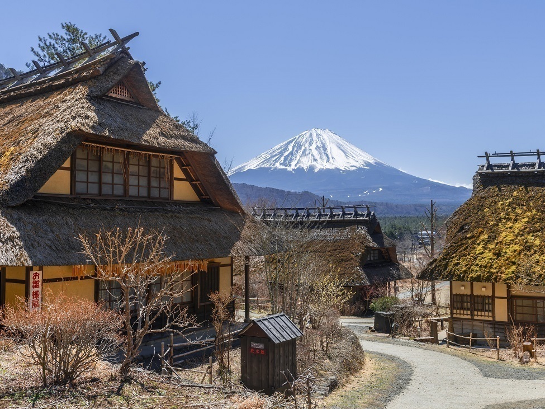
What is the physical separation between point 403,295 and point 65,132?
38.2 m

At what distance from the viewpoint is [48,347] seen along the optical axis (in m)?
7.67

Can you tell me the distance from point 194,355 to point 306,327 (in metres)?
4.72

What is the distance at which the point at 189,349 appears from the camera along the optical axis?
1385 centimetres

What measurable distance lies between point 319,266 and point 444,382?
10024 millimetres

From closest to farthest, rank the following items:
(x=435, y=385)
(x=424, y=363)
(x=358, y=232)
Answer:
(x=435, y=385) → (x=424, y=363) → (x=358, y=232)

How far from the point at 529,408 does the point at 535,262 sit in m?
9.18

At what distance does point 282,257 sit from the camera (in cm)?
1984

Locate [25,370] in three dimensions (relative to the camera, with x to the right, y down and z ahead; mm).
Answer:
(-3904, 2622, 8048)

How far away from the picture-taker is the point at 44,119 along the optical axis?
516 inches

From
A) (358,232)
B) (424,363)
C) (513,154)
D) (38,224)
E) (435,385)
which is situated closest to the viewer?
(38,224)

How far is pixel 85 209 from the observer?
12771mm

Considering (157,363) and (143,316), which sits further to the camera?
(143,316)

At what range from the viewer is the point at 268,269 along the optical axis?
2164 centimetres

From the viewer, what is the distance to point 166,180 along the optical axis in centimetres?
1607

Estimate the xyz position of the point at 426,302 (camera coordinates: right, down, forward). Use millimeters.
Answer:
(11395, 7230, 38138)

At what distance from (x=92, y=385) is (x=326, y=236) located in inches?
1081

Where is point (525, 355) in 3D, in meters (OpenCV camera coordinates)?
(7.78, 4.65, 15.97)

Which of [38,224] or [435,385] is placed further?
[435,385]

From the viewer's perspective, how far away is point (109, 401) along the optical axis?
285 inches

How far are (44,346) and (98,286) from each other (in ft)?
19.9

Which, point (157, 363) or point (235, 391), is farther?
point (157, 363)

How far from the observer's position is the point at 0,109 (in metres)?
15.8
